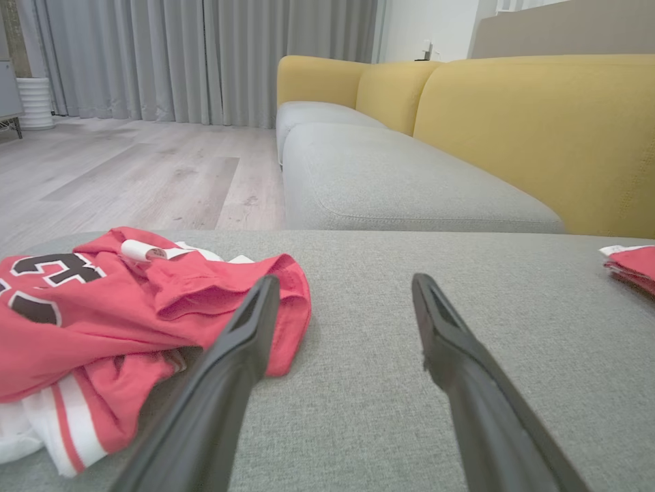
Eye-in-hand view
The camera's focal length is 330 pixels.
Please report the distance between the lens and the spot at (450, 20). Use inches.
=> I'd say 73.0 in.
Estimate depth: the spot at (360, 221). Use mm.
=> Around 596 mm.
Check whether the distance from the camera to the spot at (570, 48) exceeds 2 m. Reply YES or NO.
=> NO
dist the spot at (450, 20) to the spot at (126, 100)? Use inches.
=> That's roughly 114.8 in.
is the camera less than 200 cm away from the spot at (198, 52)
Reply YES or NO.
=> NO
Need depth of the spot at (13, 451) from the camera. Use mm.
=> 147 mm from the camera.
